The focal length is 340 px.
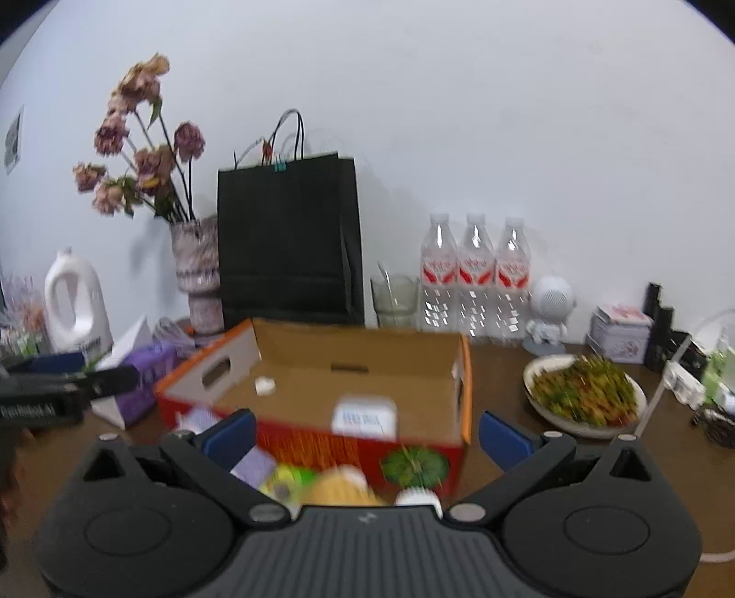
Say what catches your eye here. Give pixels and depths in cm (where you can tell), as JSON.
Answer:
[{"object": "white labelled packet", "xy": [365, 416], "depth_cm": 33.1}, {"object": "glass", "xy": [395, 296]}, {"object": "white cap", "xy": [418, 499]}]

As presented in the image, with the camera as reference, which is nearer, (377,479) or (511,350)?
(377,479)

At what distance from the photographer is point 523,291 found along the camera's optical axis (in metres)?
0.529

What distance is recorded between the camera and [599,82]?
38.4 centimetres

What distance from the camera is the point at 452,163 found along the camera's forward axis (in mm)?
533

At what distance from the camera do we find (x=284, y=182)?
0.525 meters

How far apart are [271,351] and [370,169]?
0.365 meters

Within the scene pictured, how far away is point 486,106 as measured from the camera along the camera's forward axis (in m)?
0.474

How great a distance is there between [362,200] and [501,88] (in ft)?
1.111

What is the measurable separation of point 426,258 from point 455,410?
271 millimetres

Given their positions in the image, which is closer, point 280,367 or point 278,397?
point 278,397

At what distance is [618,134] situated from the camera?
0.414m

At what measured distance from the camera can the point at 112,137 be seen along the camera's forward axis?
0.408 m

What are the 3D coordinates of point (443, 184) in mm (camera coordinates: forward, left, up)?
(552, -130, 257)

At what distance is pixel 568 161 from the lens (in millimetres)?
470

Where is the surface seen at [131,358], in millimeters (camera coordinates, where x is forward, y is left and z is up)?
(393, 331, -38)

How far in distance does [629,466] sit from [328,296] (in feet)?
1.707

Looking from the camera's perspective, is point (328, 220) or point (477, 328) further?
point (477, 328)
